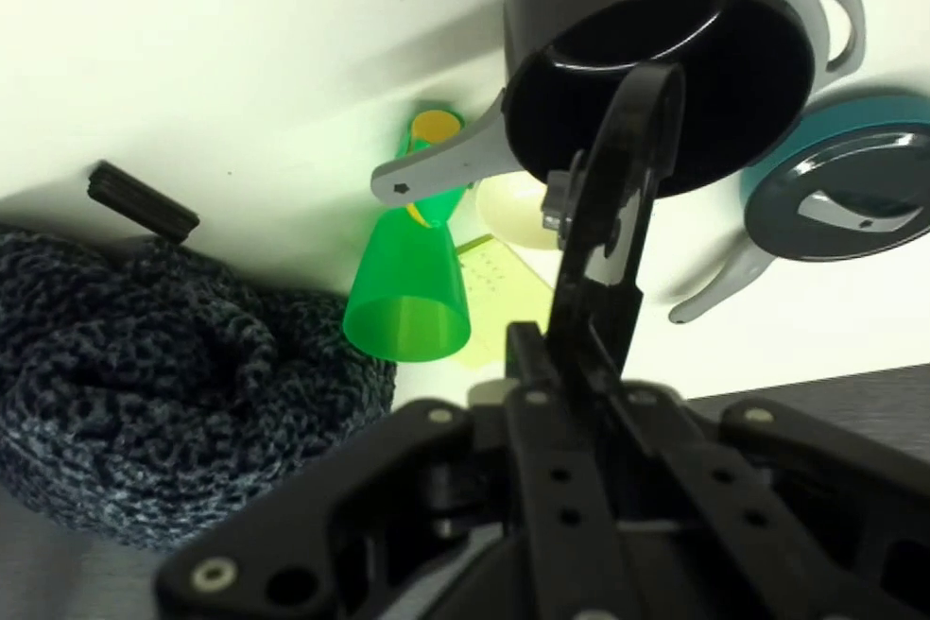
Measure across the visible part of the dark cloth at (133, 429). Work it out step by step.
Physical size ≈ 19.1 cm
Opposite edges: (104, 535), (185, 247)
Apparent size = √((185 - 104)² + (535 - 247)²) = 299 px
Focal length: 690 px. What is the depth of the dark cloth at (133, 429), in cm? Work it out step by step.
Depth = focal length × physical size / apparent size = 690 × 19.1 / 299 = 44.1 cm
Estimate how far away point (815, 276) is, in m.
0.492
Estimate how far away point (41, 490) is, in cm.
56.2
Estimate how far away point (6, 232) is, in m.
0.464
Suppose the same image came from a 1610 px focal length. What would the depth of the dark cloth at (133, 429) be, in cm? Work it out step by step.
Depth = focal length × physical size / apparent size = 1610 × 19.1 / 299 = 102.8 cm
